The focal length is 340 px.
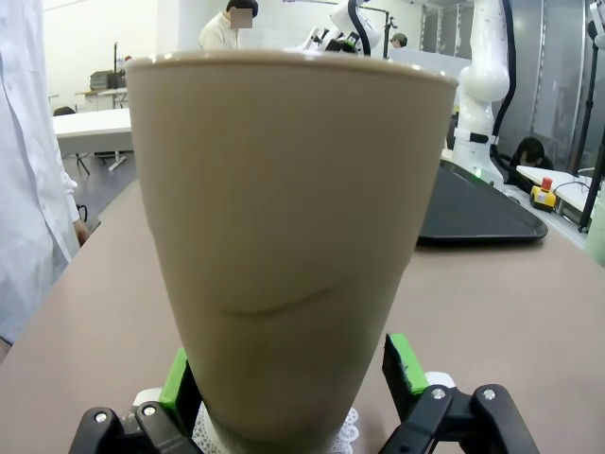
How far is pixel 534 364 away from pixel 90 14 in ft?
15.123

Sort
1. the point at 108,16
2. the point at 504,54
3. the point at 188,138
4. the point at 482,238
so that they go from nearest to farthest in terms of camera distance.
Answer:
1. the point at 188,138
2. the point at 482,238
3. the point at 504,54
4. the point at 108,16

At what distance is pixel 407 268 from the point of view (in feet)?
0.958

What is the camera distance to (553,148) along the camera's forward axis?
2.440m

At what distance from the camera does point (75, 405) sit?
14.1cm

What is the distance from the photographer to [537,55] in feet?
7.877

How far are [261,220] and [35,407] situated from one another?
18.3 centimetres

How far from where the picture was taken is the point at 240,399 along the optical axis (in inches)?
3.52

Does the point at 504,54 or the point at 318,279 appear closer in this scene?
the point at 318,279

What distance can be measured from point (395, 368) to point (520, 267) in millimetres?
266

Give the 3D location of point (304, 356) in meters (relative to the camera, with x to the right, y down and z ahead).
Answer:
(0.002, 0.029, 0.080)

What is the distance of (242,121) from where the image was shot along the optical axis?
54 millimetres

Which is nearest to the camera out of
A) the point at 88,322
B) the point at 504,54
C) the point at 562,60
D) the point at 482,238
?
the point at 88,322

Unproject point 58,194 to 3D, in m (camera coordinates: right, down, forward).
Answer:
(-0.393, -0.066, 0.470)

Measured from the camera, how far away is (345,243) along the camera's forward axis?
65 mm

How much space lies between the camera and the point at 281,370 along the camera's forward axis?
0.081 meters

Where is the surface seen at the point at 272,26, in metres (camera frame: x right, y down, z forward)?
(-0.293, -2.574, 3.706)

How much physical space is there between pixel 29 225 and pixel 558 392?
1.970 ft

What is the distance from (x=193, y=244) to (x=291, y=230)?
0.020 meters

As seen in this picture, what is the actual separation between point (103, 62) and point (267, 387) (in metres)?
4.393

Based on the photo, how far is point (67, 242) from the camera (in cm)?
48.2

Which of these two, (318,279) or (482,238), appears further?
(482,238)

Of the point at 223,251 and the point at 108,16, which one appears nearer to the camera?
the point at 223,251
